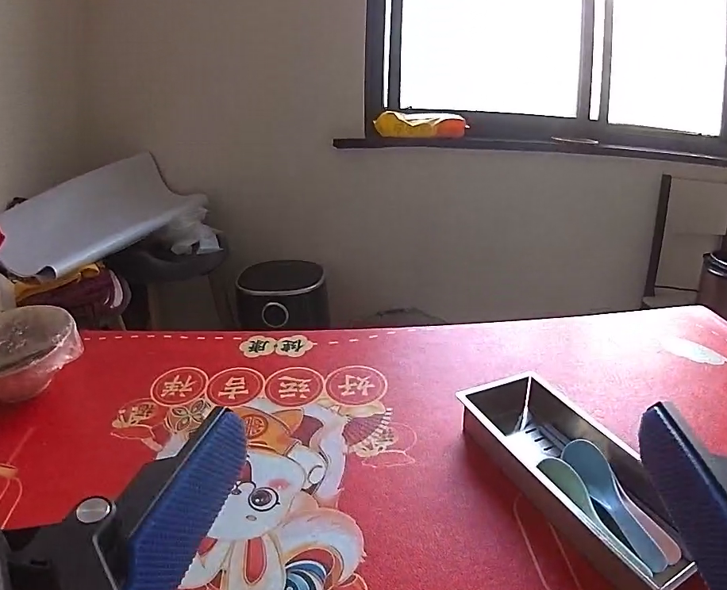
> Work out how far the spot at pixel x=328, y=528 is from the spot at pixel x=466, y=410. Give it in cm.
18.1cm or so.
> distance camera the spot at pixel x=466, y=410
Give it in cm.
Close to 46.8cm.
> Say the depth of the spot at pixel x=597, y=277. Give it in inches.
57.3in or so.
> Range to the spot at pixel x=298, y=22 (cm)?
116.9cm or so.
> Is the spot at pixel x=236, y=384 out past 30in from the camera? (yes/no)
No
